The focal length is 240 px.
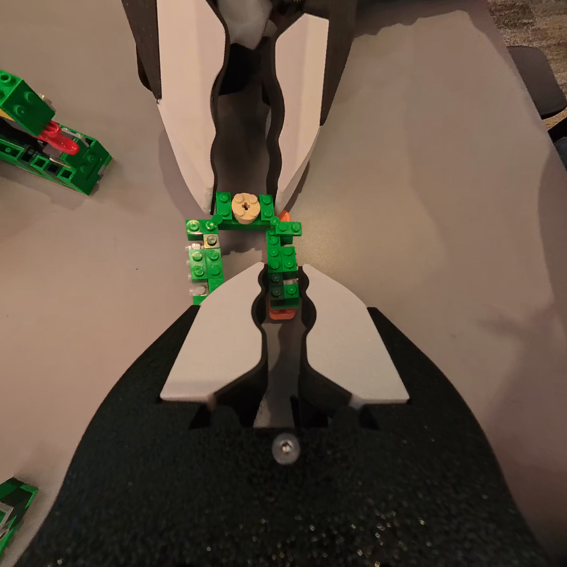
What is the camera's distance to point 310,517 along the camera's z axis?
41 millimetres

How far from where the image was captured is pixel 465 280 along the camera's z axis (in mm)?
168

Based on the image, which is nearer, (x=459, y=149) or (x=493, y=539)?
(x=493, y=539)

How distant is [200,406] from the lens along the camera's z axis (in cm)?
6.2

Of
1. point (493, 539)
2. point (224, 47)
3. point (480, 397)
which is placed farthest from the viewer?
point (480, 397)

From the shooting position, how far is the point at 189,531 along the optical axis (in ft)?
0.13

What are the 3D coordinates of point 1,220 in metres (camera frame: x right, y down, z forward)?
(-0.178, -0.040, 0.150)

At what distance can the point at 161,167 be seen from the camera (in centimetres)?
16.6

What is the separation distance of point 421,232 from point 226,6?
0.17 metres

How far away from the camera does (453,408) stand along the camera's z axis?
0.200 feet

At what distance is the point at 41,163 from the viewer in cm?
14.6

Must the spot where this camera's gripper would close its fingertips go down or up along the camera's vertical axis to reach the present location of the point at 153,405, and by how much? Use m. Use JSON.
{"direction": "down", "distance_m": 0.040}

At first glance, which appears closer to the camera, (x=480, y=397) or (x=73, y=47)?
(x=480, y=397)

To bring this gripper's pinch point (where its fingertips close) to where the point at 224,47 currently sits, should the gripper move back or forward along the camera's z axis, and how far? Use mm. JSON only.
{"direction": "back", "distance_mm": 41}

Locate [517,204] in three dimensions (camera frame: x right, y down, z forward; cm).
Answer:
(17.9, -6.0, 18.2)

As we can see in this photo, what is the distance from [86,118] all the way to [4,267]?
0.371 feet

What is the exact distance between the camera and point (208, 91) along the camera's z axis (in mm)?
108

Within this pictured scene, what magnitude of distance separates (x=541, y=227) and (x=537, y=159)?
0.192ft

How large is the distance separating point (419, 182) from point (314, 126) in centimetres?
10.1

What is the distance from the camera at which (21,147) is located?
0.462ft

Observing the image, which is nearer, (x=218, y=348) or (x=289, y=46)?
(x=218, y=348)

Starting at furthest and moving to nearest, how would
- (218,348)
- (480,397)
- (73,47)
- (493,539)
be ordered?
(73,47) → (480,397) → (218,348) → (493,539)

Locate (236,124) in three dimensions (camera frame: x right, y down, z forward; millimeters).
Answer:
(-35, -118, 176)

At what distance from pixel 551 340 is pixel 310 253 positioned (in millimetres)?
177

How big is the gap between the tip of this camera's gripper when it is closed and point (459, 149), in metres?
0.17

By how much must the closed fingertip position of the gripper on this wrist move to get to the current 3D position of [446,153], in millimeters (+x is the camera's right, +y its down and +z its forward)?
(127, -93, 42)

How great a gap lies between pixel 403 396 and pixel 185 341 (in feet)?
0.22
